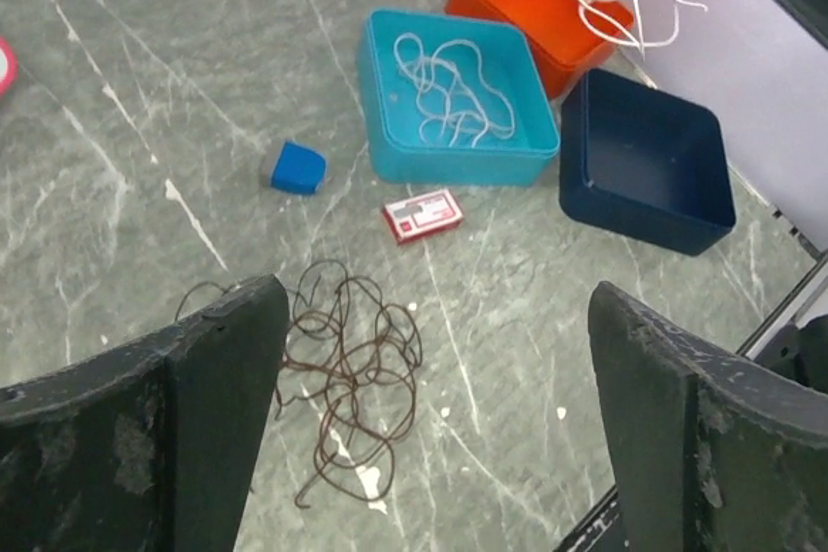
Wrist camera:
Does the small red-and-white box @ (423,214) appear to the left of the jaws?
Yes.
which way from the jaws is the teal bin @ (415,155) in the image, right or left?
Left.
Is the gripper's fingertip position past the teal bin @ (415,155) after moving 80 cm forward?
Yes.
